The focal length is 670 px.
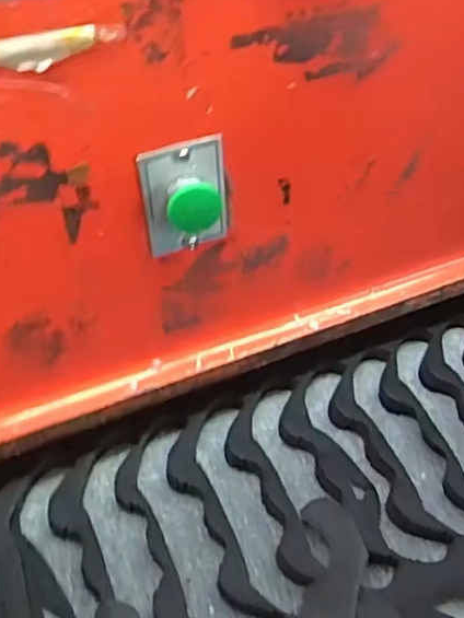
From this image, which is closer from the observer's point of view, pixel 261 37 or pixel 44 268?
pixel 261 37

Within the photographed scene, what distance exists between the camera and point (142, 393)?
593 mm

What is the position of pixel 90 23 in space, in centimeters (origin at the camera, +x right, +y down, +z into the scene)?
(-7.7, -15.8, 38.8)

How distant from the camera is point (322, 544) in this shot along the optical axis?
56.8cm

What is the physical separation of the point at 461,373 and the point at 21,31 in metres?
0.531

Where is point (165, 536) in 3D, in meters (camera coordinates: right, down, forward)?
(-0.056, 0.199, 0.589)

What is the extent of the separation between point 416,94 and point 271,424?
33.8 cm

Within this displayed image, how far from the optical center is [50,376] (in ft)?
1.874

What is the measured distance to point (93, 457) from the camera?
2.067 feet

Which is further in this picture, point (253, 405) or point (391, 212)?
point (253, 405)

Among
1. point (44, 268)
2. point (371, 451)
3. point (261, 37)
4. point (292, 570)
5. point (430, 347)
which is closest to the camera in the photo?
point (261, 37)

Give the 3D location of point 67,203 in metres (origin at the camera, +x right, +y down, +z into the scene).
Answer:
(-0.108, -0.069, 0.465)

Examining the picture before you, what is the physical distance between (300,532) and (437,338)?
27.0 centimetres

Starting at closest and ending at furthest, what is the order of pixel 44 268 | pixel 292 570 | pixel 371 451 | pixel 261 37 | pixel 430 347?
pixel 261 37 < pixel 44 268 < pixel 292 570 < pixel 371 451 < pixel 430 347

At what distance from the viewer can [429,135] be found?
549 millimetres

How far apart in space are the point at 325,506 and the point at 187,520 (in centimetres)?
12.3

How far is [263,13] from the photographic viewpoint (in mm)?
423

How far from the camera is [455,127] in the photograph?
1.830 ft

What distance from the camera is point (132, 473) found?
61.3 cm

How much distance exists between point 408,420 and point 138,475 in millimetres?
267

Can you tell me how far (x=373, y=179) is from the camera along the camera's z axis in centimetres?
55.6

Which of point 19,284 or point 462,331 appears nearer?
point 19,284

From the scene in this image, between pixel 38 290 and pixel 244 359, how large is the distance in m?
0.201
